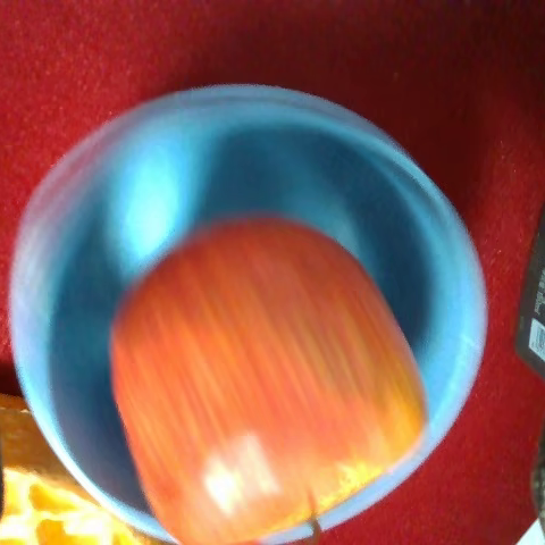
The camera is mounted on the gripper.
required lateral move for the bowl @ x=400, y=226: right
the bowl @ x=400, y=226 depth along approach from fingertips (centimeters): 7.5
